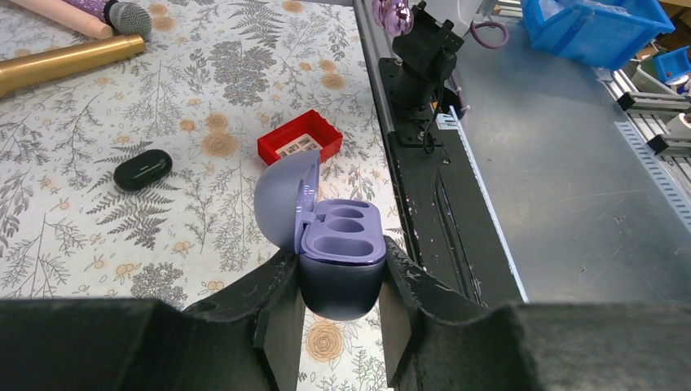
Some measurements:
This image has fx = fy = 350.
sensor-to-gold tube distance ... 47.1 cm
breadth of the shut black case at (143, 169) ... 3.8 cm
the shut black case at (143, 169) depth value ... 41.1 cm
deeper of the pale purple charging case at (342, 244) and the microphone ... the microphone
